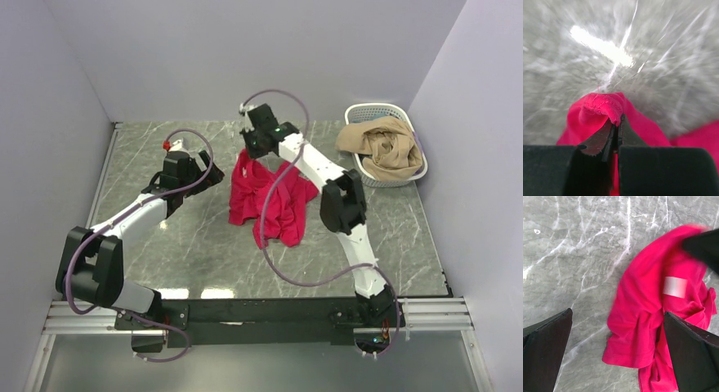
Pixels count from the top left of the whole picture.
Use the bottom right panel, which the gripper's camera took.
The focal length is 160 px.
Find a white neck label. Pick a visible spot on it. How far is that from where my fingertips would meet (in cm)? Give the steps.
Where the fingertips would meet: at (617, 314), depth ≈ 14.9 cm
White neck label: at (674, 286), depth ≈ 23.9 cm
Forward = object depth - fingertip depth = 23.9 - 14.9 = 9.0 cm
Right of the fingertips ≈ 8.3 cm
Down from the fingertips ≈ -3.1 cm
Total distance = sqrt(forward^2 + right^2 + down^2) = sqrt(9.0^2 + 8.3^2 + (-3.1)^2) = 12.6 cm
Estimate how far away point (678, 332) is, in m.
0.108
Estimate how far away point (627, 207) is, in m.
0.288
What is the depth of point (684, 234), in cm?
21.6
